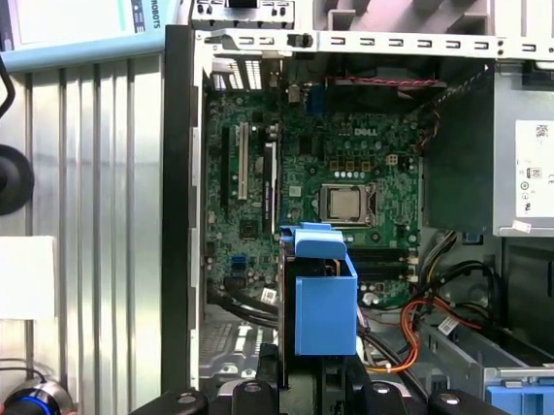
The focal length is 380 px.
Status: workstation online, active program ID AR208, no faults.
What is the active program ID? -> The active program ID is AR208.
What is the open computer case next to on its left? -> It is next to a ribbed, silver metallic surface.
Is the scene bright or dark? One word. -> Bright
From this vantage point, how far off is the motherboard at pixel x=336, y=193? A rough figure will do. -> roughly 435 millimeters
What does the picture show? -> A blue-tipped robot gripper is held over an open desktop computer case with its green circuit board and cables exposed.
